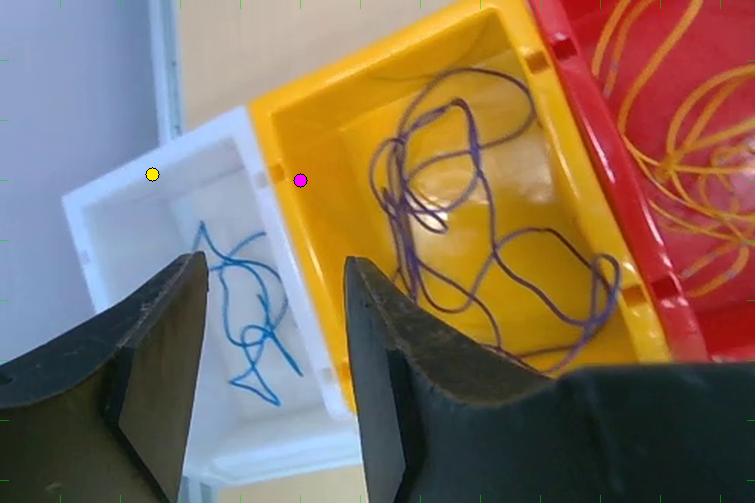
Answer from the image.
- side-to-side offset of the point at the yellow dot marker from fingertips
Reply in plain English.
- It comes to 64 mm to the left.
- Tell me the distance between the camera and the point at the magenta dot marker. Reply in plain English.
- I'd estimate 265 mm.
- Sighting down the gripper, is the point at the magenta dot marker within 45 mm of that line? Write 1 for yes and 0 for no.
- 0
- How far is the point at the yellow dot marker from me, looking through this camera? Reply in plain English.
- It's about 293 mm away.
